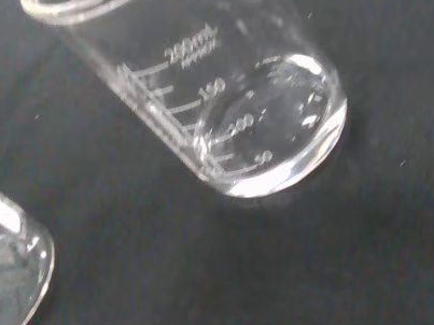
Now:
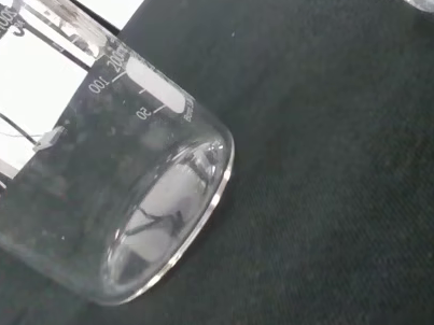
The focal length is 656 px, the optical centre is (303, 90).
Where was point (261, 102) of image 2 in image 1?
[76, 208]
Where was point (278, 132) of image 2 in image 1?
[95, 246]
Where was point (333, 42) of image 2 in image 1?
[141, 173]
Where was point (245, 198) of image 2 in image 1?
[68, 300]
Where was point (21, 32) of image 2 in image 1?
out of view
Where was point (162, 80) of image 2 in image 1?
[3, 201]
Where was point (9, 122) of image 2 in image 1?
out of view
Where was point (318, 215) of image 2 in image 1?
out of view
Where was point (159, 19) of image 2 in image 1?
out of view
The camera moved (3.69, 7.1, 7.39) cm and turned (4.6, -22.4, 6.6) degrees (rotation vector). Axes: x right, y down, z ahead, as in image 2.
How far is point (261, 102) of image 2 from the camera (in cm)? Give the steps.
In image 1: (76, 208)
Lens distortion: small
With the camera's turn undone = (76, 208) rotated by (-4.6, 22.4, -6.6) degrees = (356, 266)
Disparity in y = 266 - 102 = 164 px
Pixels from centre = 266 - 90 = 176 px
Depth = (focal length * move down - pixels from centre * move ahead) / disparity = (656 * 7.1 - 176 * 7.39) / 164 = (4657.6 - 1300.64) / 164 = 3356.96 / 164 = 20.5 cm
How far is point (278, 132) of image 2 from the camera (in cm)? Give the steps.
In image 1: (95, 246)
Lens distortion: small
With the camera's turn undone = (95, 246) rotated by (-4.6, 22.4, -6.6) degrees = (378, 304)
Disparity in y = 304 - 132 = 172 px
Pixels from centre = 304 - 90 = 214 px
Depth = (focal length * move down - pixels from centre * move ahead) / disparity = (656 * 7.1 - 214 * 7.39) / 172 = (4657.6 - 1581.46) / 172 = 3076.14 / 172 = 17.9 cm
